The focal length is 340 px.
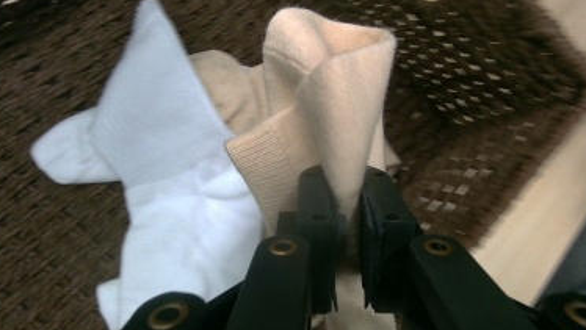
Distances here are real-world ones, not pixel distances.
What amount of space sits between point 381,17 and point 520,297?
0.848 feet

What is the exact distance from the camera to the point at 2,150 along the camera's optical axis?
0.20 metres

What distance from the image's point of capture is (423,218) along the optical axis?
188mm

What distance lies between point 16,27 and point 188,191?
14.5 cm

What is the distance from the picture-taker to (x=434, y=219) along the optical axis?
17.9 centimetres

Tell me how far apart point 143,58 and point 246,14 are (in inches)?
3.52

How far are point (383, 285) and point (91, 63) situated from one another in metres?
0.23

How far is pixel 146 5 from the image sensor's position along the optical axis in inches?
7.92

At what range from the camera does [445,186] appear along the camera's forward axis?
0.645 feet

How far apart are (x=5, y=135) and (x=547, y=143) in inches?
11.60

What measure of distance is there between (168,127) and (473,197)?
171 millimetres

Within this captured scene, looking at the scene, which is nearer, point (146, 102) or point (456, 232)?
point (456, 232)

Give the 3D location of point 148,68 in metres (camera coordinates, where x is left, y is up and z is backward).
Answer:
(0.080, 0.054, -0.194)

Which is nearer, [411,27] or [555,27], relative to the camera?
[555,27]

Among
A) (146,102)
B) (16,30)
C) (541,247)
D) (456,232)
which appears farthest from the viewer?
(541,247)

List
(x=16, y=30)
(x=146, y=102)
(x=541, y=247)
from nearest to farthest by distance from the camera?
(x=146, y=102) < (x=16, y=30) < (x=541, y=247)

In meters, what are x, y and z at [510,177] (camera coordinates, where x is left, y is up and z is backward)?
(-0.104, -0.006, -0.158)

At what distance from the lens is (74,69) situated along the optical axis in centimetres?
22.0

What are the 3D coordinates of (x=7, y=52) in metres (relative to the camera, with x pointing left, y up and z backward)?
(0.171, 0.067, -0.212)

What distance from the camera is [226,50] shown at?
243 millimetres

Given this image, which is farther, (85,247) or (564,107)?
(85,247)

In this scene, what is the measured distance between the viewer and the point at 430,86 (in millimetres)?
252

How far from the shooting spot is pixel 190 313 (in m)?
0.06
